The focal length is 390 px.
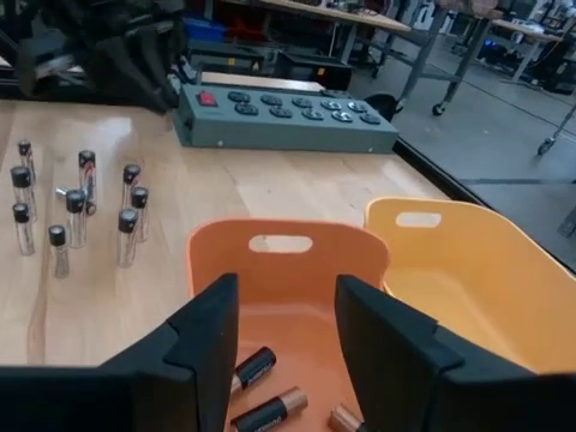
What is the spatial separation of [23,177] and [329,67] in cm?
230.4

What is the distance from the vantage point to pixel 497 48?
5.476 meters

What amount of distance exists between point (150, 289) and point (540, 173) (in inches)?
139.29

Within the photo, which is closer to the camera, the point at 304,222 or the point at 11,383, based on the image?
the point at 11,383

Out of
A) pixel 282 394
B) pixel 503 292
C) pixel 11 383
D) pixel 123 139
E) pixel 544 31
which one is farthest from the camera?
pixel 544 31

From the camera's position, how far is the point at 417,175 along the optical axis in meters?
0.581

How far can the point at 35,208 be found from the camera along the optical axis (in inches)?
12.64

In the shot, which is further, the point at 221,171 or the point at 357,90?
the point at 357,90

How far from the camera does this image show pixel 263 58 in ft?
7.380

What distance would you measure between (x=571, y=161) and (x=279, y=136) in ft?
12.926

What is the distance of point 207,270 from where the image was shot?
0.839 ft

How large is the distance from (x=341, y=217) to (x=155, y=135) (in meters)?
0.257

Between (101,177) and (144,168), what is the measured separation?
49 mm

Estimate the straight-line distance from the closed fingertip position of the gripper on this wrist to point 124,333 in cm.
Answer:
19.2

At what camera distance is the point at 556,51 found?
5.106 metres

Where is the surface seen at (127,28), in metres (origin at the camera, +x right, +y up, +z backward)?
(-0.147, 0.173, -0.343)

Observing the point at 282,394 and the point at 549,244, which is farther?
the point at 549,244

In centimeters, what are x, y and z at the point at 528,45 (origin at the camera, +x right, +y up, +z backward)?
(305.0, 218.6, -524.1)

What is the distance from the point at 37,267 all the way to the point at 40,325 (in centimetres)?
5.7

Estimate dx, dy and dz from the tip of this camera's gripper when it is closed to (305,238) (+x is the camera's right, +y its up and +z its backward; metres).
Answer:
(0.012, 0.003, -0.177)

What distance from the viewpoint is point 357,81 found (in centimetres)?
389.6

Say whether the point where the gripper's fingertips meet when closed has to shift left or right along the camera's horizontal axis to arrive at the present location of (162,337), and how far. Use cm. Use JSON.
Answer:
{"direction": "left", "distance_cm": 2.2}

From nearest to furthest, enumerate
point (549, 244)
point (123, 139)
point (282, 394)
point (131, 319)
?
point (282, 394)
point (131, 319)
point (123, 139)
point (549, 244)

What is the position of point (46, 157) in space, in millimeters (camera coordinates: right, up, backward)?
(-256, 62, -387)

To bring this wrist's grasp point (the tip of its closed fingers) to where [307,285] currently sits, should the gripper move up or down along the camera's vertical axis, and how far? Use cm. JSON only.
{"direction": "down", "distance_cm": 3.4}

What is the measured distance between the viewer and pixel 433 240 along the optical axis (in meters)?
0.372

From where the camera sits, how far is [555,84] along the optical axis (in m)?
5.255
